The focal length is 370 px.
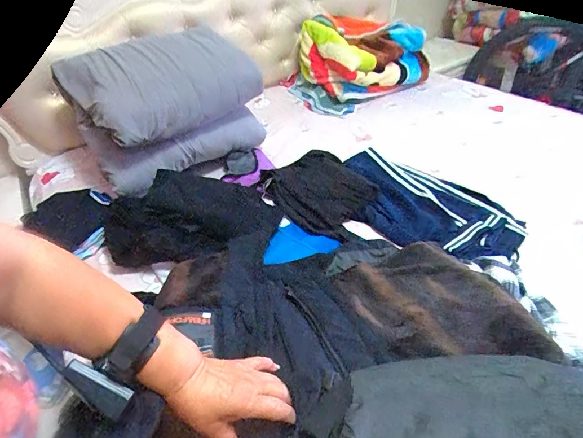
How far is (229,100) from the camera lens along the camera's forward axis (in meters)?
1.152

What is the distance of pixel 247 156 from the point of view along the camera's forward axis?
1.225 meters

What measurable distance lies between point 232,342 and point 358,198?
573 mm

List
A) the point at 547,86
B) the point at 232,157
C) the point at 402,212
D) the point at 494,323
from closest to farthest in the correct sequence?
the point at 494,323 → the point at 402,212 → the point at 232,157 → the point at 547,86

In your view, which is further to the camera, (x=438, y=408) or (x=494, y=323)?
(x=494, y=323)

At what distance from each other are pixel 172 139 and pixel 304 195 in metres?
0.423

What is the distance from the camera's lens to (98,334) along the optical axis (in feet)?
1.149

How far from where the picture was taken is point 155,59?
108.0cm

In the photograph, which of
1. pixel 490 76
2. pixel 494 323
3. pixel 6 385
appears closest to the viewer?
pixel 6 385

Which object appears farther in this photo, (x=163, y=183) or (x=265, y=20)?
(x=265, y=20)

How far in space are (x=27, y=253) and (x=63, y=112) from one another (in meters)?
1.147

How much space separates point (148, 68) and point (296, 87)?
817 mm

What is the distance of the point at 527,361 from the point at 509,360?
0.058 ft

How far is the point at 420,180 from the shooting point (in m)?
1.035

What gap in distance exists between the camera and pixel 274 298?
68.8 centimetres

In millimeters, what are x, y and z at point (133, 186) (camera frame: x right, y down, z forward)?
(-439, -90, 1025)

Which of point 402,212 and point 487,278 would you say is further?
point 402,212

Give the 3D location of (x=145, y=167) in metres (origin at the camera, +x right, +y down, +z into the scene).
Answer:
(-0.411, -0.144, 1.041)

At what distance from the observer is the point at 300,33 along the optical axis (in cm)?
161.8

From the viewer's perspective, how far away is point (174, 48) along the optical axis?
1.138 m

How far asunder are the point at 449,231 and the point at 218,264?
54.1 cm

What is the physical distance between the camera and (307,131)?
56.42 inches

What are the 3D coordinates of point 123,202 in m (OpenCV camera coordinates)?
(-0.462, -0.046, 1.015)
